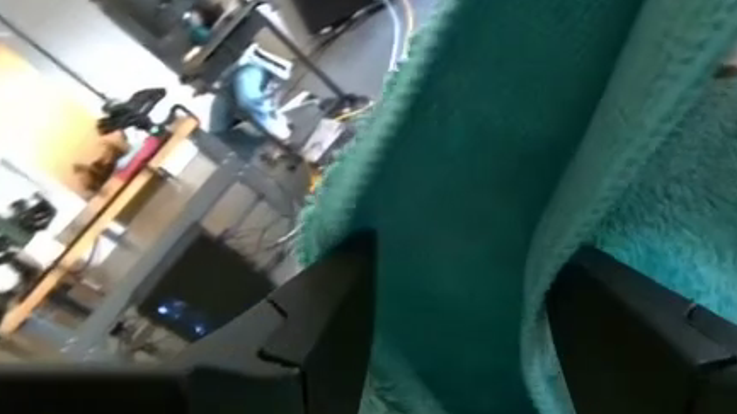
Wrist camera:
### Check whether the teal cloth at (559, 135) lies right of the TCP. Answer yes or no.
yes

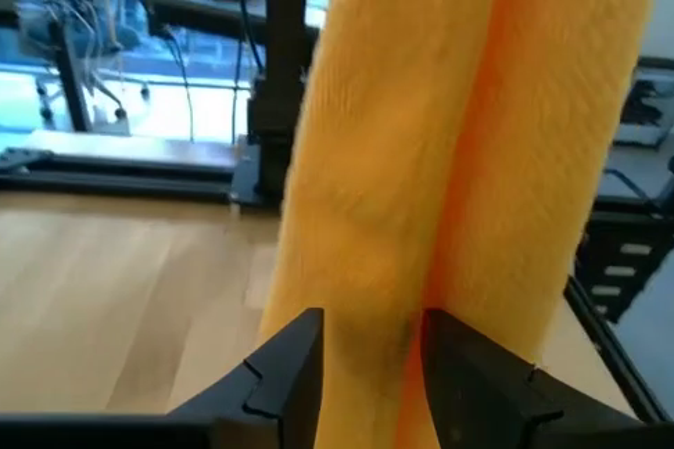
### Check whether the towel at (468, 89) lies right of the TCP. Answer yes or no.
yes

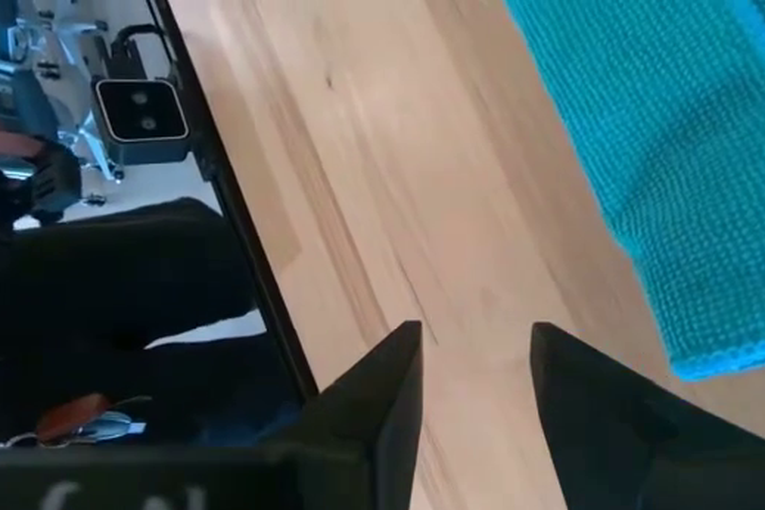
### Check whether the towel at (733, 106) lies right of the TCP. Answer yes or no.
yes

